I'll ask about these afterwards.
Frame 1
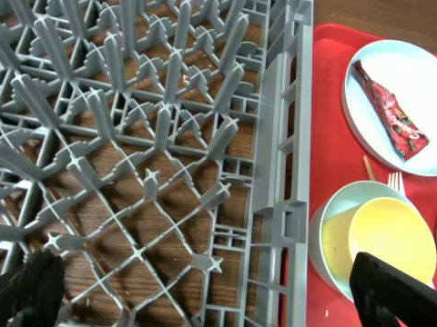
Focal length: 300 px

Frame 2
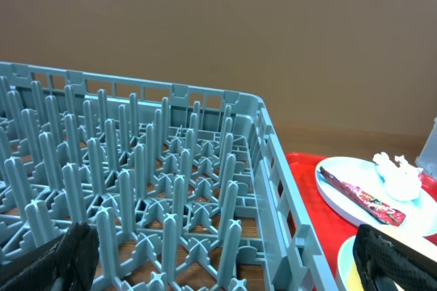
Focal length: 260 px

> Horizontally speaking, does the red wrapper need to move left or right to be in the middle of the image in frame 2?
left
